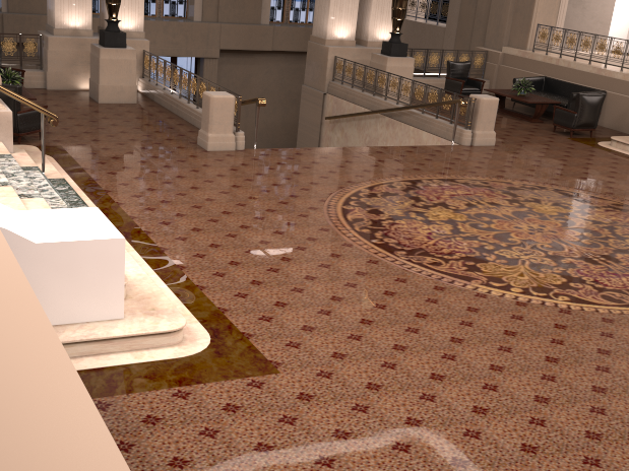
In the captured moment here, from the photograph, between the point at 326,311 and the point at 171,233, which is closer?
the point at 326,311

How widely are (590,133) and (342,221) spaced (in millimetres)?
8630

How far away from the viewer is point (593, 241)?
10806 millimetres

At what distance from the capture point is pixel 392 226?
1056 cm

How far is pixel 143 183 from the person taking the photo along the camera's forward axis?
11.3 metres

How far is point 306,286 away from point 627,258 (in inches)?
161

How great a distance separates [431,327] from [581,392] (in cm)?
144

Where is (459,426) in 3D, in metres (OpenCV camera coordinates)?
(1.00, 1.32, 6.12)

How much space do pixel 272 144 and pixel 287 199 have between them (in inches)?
657

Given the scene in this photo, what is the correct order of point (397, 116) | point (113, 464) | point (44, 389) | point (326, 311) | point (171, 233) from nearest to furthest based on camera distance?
point (113, 464) → point (44, 389) → point (326, 311) → point (171, 233) → point (397, 116)

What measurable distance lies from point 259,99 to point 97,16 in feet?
39.7

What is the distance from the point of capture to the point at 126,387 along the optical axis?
6174mm

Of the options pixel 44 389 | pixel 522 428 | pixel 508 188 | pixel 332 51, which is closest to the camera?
pixel 44 389

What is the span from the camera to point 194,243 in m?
9.29

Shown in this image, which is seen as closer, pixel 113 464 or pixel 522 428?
pixel 113 464

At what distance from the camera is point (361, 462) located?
18.2 feet

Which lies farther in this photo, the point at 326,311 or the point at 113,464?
the point at 326,311

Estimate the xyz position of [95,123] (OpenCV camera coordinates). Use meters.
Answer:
(-3.54, -1.80, 14.47)

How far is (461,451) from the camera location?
5808 millimetres

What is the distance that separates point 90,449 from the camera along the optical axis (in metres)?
3.64

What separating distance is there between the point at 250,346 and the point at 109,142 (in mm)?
7116

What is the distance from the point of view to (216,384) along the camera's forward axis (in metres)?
6.36

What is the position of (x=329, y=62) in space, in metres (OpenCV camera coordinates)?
(0.32, -3.68, 19.51)
